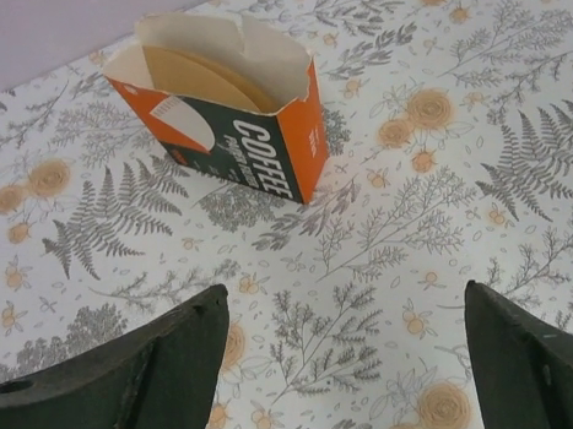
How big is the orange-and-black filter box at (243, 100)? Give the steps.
Physical size ~ 15.6 cm
Opposite edges: (112, 57), (323, 127)
Size in the image = sqrt((323 - 112)**2 + (127 - 57)**2) = 222 px
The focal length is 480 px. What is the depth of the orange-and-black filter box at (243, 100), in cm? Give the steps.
Distance = focal length * physical size / size in the image = 480 * 15.6 / 222 = 33.7 cm
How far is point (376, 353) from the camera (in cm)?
37.7
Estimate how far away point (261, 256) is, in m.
0.41
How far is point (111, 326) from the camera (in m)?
0.40
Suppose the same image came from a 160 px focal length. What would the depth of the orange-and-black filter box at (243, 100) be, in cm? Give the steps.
Distance = focal length * physical size / size in the image = 160 * 15.6 / 222 = 11.2 cm
